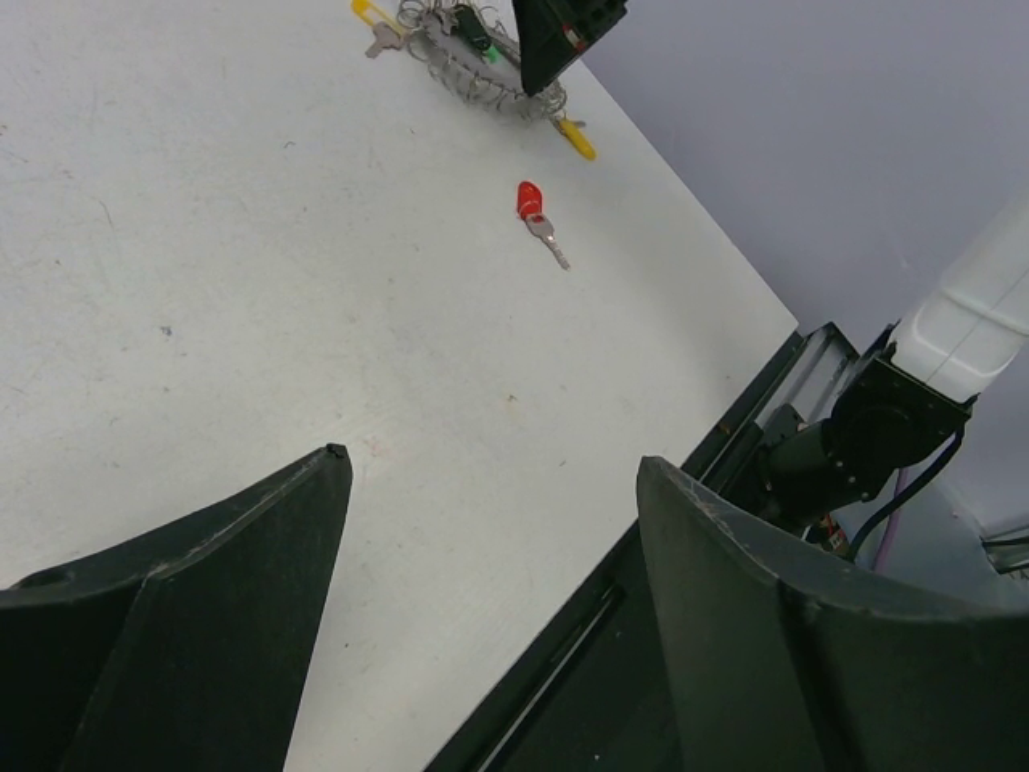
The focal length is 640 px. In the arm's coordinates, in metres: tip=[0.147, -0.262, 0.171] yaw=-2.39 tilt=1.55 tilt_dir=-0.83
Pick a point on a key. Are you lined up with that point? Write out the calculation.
Key: at (541, 229)
Going straight down, the gripper lands at: (287, 631)
Error right in the picture ≈ 0.116 m
Error up in the picture ≈ 0.322 m
Picture right, in the arm's axes = (cos(yaw), sin(yaw)) = (cos(-2.39), sin(-2.39)) = (-0.731, -0.683)
Picture up, in the arm's axes = (-sin(yaw), cos(yaw)) = (0.683, -0.731)
Move = error right * picture right + error up * picture up = 0.116 * (-0.731, -0.683) + 0.322 * (0.683, -0.731) = (0.135, -0.315) m
Target = tip + move = (0.147, -0.262) + (0.135, -0.315) = (0.282, -0.577) m
Length of the move = sqrt(0.135^2 + (-0.315)^2) = 0.343 m
Lined up (within 0.02 m)? 0.343 >= 0.02, so no
